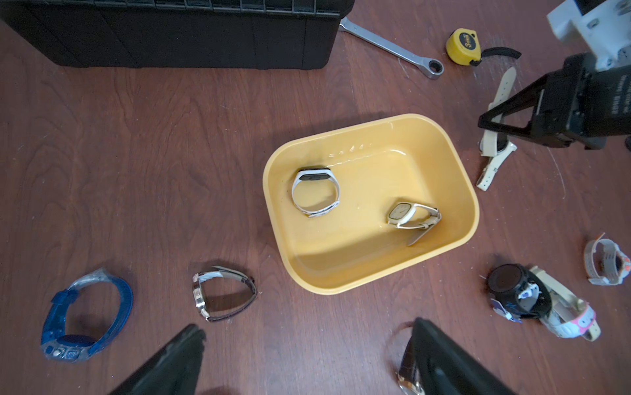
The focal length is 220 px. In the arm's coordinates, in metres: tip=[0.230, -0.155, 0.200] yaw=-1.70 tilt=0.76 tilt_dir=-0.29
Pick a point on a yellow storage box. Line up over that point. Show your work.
Yellow storage box: at (273, 211)
Going straight down, the gripper lands at: (290, 288)
Offset right in the picture: about -0.023 m
Offset up in the picture: about 0.080 m
Picture right, in the arm's axes = (cos(yaw), sin(yaw)) = (cos(-1.70), sin(-1.70)) = (-0.129, -0.992)
Picture up, in the arm's axes = (-sin(yaw), cos(yaw)) = (0.992, -0.129)
Move = offset right * picture right + offset up * picture up = -0.023 * (-0.129, -0.992) + 0.080 * (0.992, -0.129) = (0.082, 0.012) m
Target = tip + move = (0.230, -0.155) + (0.082, 0.012) = (0.312, -0.143) m
Distance to move = sqrt(0.082^2 + 0.012^2) = 0.083 m
Lined up before the move (within 0.02 m)? 0.083 >= 0.02, so no
